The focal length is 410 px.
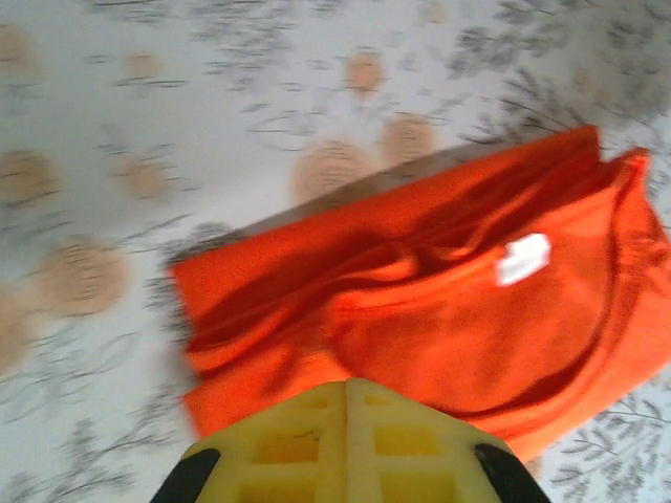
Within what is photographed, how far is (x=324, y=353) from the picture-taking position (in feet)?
0.480

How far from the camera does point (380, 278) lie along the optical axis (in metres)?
0.156

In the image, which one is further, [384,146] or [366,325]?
[384,146]

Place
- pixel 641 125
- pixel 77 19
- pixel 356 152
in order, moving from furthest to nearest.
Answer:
pixel 641 125 → pixel 356 152 → pixel 77 19

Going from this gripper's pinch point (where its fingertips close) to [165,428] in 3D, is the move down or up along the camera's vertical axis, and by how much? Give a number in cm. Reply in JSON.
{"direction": "down", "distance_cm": 3.7}

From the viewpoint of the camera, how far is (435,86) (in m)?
0.195

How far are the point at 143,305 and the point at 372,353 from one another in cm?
9.0

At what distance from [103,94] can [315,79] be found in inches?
3.22

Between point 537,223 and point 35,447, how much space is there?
0.703ft

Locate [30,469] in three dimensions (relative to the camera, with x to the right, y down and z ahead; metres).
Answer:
(-0.113, 0.080, 0.149)

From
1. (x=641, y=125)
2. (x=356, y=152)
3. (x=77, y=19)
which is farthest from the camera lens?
(x=641, y=125)

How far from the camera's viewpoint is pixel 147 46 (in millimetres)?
150

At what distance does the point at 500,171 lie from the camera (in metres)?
0.191

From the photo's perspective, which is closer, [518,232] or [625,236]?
[518,232]

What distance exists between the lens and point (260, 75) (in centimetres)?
16.6

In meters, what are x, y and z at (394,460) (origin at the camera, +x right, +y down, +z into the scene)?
(0.008, 0.031, 0.060)

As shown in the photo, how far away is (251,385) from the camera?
0.490 ft

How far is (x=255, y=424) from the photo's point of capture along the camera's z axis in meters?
0.071

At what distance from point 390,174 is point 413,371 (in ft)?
0.291

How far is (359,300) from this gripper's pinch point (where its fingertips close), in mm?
62

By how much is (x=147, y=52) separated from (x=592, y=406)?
248 mm

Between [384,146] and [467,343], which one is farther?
[384,146]

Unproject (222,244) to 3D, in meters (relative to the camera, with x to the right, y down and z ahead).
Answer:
(-0.047, -0.003, 0.166)

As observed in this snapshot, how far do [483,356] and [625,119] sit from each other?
0.182m

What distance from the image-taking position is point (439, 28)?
19.3cm

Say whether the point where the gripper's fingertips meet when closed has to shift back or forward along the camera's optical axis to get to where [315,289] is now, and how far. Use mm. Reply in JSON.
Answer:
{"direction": "forward", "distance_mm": 61}

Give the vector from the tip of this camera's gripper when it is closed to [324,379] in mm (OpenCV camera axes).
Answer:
(-7, 12, 53)
